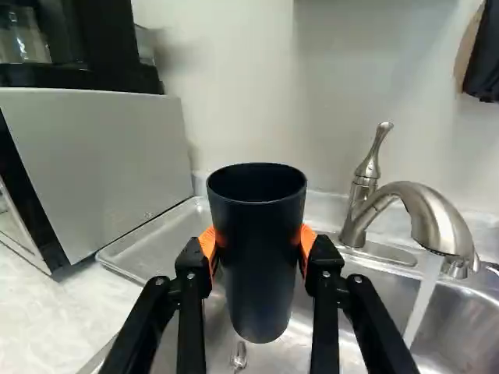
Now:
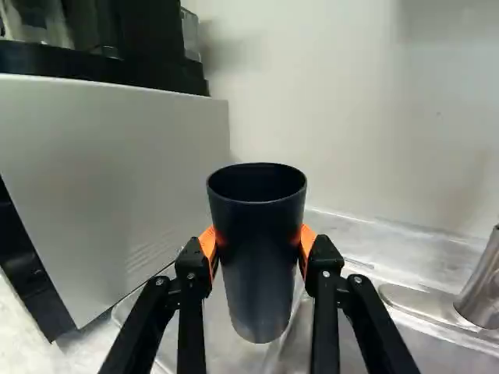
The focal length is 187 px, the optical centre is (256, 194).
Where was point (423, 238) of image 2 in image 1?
[324, 196]
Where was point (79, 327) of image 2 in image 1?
[71, 264]
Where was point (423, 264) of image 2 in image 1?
[325, 214]
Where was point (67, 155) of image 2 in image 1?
[59, 140]
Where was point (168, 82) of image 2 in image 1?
[128, 85]
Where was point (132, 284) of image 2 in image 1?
[108, 235]
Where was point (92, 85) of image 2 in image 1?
[72, 92]
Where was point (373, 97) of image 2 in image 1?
[284, 97]
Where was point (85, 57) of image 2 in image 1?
[64, 71]
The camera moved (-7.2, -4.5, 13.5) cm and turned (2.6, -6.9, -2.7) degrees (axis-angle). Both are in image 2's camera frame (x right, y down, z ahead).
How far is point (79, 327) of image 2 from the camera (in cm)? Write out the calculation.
In image 1: (71, 264)
Lens distortion: too large to triangulate
Depth by eye ~ 23.5 cm
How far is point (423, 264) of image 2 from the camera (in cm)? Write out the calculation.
In image 1: (325, 214)
Lens distortion: small
Corrected for the turn = (325, 214) rotated by (-2.6, 6.9, 2.7) degrees = (351, 228)
Disparity in x = 351 - 423 = -72 px
Pixels from centre = 351 - 256 = 95 px
Depth = (focal length * move right - pixels from centre * move ahead) / disparity = (187 * (-7.2) - 95 * 13.5) / (-72) = (-1346.4 - 1282.5) / (-72) = -2628.9 / (-72) = 36.5 cm
